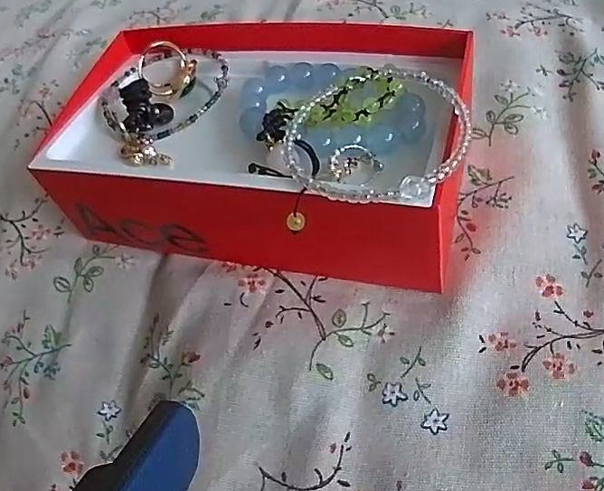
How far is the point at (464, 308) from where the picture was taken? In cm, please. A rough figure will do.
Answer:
20
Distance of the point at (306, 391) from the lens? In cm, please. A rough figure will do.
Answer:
20
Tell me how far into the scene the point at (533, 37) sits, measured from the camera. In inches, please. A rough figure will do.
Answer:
11
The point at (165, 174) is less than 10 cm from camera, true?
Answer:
nope
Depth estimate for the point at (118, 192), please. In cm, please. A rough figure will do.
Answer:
22
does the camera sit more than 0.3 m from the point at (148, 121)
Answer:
nope
